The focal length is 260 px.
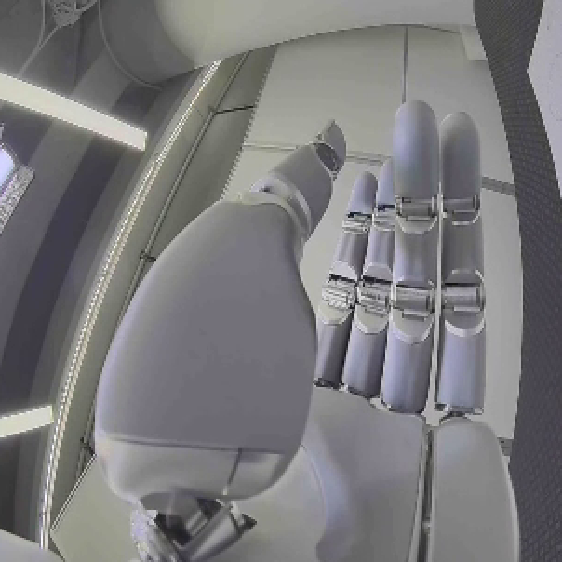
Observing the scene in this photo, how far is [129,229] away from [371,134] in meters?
1.58

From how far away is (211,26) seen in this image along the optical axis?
1158mm

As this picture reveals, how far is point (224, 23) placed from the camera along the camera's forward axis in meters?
1.13

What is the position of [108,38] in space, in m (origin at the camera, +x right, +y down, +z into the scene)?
(-1.260, -1.325, 1.213)

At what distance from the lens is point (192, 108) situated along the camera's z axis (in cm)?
190.3

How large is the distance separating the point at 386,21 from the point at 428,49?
1.239 ft

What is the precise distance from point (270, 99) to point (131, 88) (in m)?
1.18

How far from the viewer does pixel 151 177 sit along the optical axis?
1661mm

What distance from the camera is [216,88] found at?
2.09m

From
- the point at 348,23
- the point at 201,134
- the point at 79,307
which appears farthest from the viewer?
the point at 201,134

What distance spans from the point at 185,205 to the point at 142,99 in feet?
2.69

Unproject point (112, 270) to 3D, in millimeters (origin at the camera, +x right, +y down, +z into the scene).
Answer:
(-1106, -26, 1462)

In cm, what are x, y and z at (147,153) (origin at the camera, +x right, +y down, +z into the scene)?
(-91.1, -66.5, 148.5)

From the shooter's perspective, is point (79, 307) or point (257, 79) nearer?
point (79, 307)

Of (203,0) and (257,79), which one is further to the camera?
(257,79)

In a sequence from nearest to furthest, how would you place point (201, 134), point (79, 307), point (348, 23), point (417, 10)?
1. point (417, 10)
2. point (348, 23)
3. point (79, 307)
4. point (201, 134)

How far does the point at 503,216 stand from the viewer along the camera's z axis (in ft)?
2.68

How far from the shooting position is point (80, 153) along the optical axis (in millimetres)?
1307

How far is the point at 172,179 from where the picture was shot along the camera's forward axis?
71.75 inches

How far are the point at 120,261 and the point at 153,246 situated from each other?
10.92 inches

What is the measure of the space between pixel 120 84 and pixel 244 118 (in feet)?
3.35

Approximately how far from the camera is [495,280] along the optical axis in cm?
78.6

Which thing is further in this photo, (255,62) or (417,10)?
(255,62)
